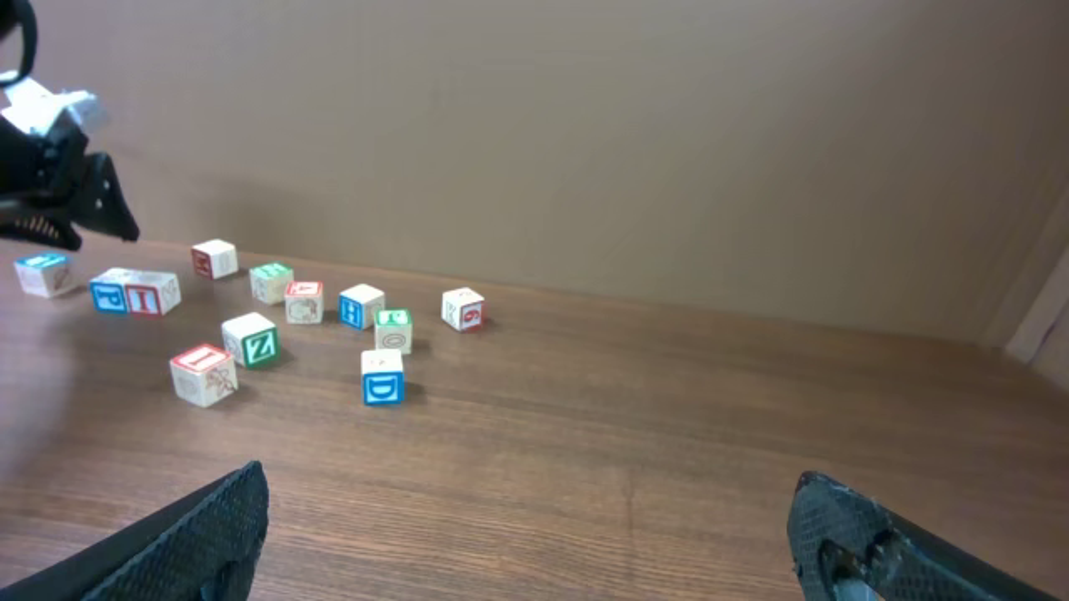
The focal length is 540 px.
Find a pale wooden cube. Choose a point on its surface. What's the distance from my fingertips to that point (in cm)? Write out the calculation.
Where the fingertips would meet: pixel (528, 497), depth ~ 9.5 cm
Pale wooden cube: pixel (212, 252), depth ~ 54.5 cm
Ahead = object depth - fingertip depth = 54.5 - 9.5 = 45.0 cm
Right of the fingertips ~ -32.0 cm
Down from the fingertips ~ -8.1 cm
Total distance = sqrt(ahead**2 + right**2 + down**2) = sqrt(45.0**2 + (-32.0)**2 + (-8.1)**2) = 55.8 cm
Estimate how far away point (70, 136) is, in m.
0.410
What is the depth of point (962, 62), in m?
0.506
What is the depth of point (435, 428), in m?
0.387
